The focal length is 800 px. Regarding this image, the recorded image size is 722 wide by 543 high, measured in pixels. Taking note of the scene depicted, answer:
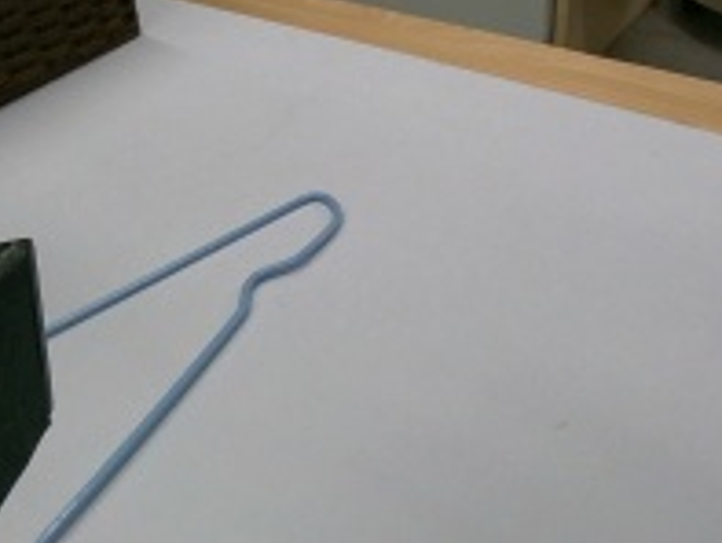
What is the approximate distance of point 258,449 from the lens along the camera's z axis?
0.947 feet

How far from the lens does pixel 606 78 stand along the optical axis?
0.499 meters

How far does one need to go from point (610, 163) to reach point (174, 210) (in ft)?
0.732

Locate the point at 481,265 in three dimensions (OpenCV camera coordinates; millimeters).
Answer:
(53, -3, 355)

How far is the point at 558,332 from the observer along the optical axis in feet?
1.055

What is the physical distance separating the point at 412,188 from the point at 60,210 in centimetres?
18.2

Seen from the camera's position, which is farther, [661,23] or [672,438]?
[661,23]

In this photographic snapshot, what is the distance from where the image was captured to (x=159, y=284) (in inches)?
14.16

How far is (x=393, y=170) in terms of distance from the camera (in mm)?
416

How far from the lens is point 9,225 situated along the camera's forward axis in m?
0.401

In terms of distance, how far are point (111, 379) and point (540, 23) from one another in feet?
4.566

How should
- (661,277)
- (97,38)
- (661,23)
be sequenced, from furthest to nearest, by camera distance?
(661,23)
(97,38)
(661,277)

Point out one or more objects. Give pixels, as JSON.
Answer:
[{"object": "hanger", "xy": [166, 405]}]

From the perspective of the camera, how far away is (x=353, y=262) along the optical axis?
0.362 metres

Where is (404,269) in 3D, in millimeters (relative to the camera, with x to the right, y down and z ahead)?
(19, -1, 356)

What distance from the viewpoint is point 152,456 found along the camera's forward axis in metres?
0.289

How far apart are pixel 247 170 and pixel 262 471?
0.192 m

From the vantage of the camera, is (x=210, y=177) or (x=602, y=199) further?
(x=210, y=177)
